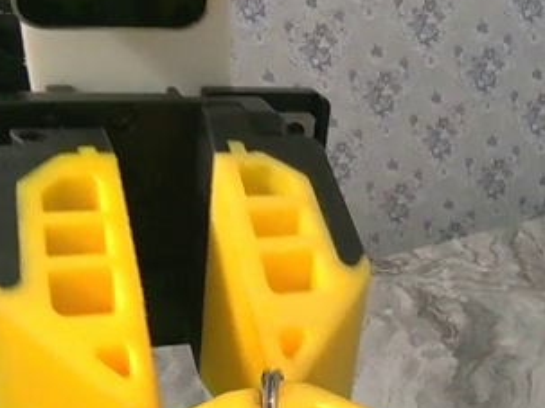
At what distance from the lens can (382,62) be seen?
0.73 metres

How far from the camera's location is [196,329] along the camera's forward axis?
178 millimetres

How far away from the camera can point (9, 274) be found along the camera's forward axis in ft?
0.39

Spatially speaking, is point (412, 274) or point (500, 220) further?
point (500, 220)

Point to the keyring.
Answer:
(268, 396)

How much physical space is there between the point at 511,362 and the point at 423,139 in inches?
11.18

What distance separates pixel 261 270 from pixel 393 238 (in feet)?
2.29

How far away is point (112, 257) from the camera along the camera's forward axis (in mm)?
124

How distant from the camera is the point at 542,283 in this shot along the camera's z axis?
0.66 meters

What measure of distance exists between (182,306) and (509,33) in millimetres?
656

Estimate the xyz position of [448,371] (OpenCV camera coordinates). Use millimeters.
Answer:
(142, 134, 577)

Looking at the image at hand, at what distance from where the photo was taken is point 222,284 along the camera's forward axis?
13.8 cm

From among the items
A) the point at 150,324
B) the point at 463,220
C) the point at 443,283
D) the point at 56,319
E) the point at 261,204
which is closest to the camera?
the point at 56,319

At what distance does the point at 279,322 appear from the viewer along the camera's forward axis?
0.12m

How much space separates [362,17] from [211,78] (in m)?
0.57

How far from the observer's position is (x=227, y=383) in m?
0.14

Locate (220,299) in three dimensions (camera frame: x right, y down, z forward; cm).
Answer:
(-1.0, 1.9, 14.0)

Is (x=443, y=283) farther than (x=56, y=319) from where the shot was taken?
Yes
